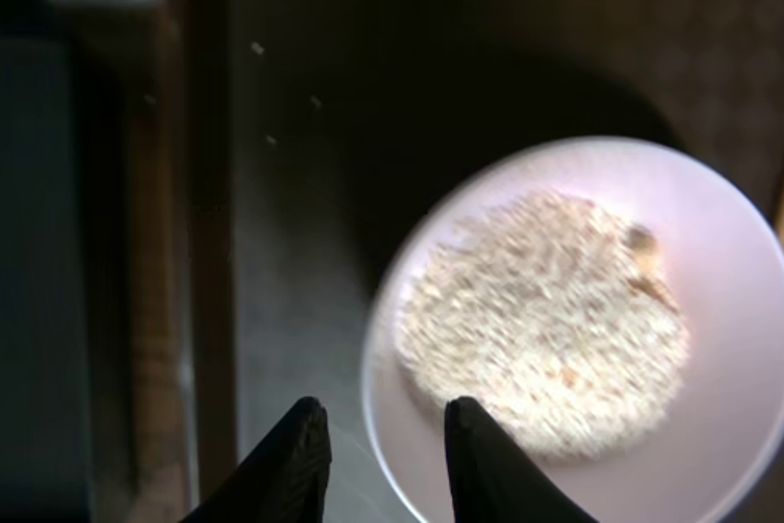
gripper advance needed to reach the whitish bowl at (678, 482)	39 millimetres
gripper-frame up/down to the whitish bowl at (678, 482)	down: 65 millimetres
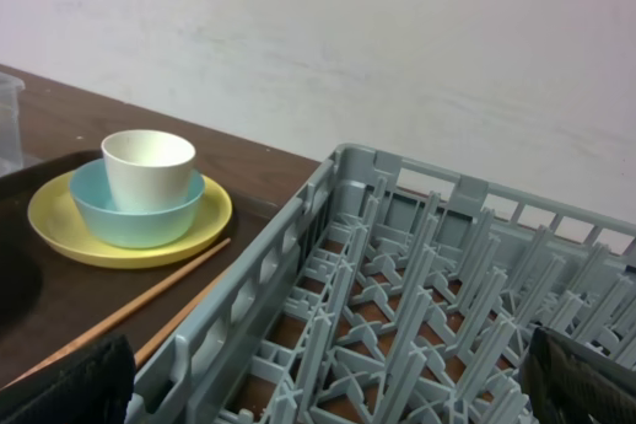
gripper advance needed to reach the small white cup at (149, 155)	287 millimetres
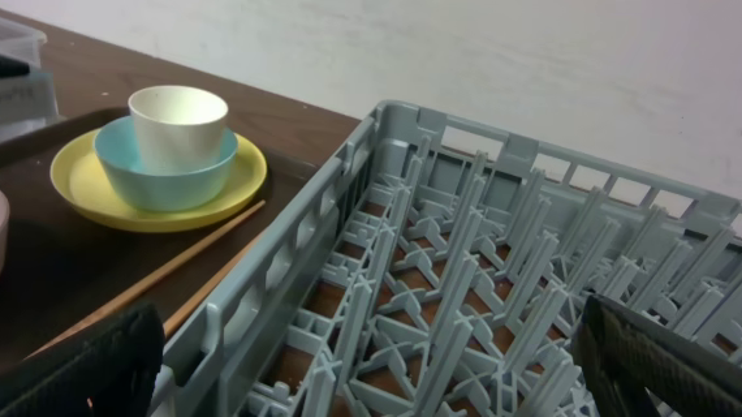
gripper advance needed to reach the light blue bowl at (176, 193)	240 millimetres
